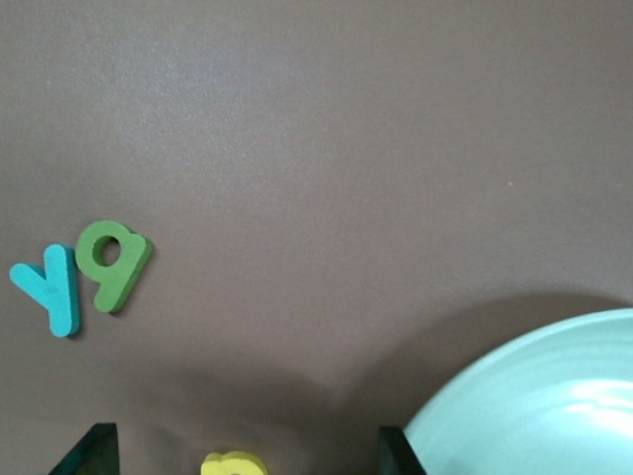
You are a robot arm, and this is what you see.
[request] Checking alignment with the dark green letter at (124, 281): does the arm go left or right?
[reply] left
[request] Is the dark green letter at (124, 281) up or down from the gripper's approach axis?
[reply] up
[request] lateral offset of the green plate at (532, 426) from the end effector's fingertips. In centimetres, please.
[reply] 10.6 centimetres to the right
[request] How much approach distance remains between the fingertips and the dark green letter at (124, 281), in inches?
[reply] 0.4 inches
